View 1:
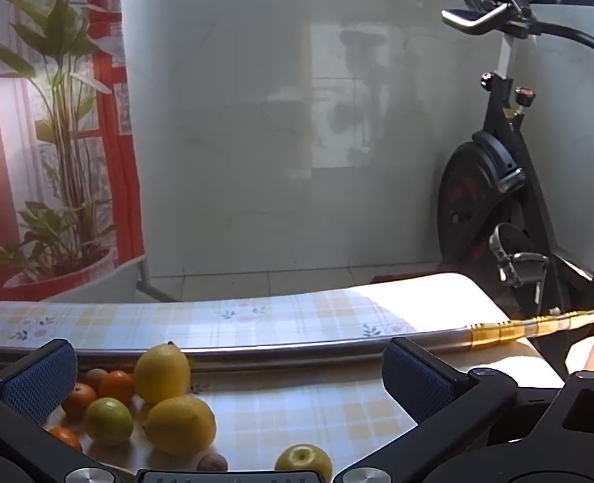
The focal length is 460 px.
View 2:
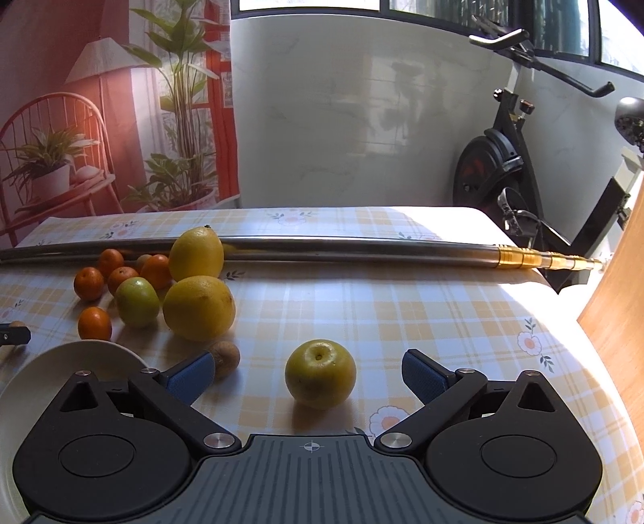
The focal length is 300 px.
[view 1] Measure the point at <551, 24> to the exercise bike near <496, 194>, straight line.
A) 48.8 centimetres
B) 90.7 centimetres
A
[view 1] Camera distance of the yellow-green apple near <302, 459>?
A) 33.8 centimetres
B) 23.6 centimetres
A
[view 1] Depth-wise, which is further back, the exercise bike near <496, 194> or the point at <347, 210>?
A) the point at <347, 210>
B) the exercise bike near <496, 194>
A
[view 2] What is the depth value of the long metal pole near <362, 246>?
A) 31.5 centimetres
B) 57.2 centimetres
A
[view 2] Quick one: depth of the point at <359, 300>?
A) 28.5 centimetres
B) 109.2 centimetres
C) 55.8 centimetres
A
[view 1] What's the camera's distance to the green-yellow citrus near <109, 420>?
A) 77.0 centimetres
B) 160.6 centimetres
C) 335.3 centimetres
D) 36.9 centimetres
D
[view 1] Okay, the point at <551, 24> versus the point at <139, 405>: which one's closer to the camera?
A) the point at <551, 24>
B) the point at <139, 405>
B
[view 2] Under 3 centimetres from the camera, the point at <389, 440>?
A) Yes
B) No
B
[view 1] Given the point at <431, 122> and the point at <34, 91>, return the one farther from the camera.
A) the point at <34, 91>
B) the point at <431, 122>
B
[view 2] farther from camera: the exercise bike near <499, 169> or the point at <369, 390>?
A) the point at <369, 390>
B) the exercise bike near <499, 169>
B
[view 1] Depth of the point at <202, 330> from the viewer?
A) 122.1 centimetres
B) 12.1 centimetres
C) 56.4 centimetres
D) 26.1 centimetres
C
